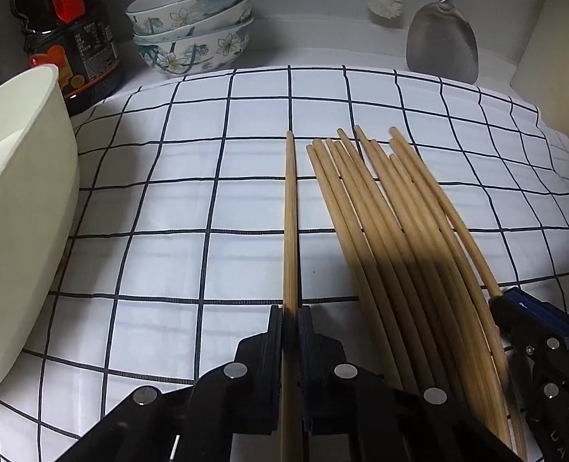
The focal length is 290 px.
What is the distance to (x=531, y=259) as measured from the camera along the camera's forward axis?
0.475ft

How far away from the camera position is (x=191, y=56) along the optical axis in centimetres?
20.4

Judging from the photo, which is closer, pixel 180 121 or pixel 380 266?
pixel 380 266

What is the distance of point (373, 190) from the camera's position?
0.548 ft

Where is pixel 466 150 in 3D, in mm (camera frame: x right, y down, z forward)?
(151, -69, 200)

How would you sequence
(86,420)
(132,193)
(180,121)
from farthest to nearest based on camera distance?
1. (180,121)
2. (132,193)
3. (86,420)

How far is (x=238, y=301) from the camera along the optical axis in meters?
0.133

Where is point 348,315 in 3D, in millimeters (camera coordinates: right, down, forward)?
(30, 40, 130)

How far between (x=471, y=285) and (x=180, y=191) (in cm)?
17.7

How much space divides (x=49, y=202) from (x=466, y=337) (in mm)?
225

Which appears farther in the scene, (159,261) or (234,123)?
(234,123)

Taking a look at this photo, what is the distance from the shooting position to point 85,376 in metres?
0.105

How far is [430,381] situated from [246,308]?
93 millimetres

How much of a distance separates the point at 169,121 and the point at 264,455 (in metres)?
0.220

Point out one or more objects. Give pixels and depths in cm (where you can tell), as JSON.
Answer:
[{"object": "dark sauce bottle", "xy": [63, 17]}, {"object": "stacked floral bowls", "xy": [193, 21], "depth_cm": 17.8}, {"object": "checked cloth", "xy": [177, 257], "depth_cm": 14.4}]

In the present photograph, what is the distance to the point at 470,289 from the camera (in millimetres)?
131

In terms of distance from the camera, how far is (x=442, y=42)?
0.213 meters

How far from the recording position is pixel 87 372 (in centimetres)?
10.7
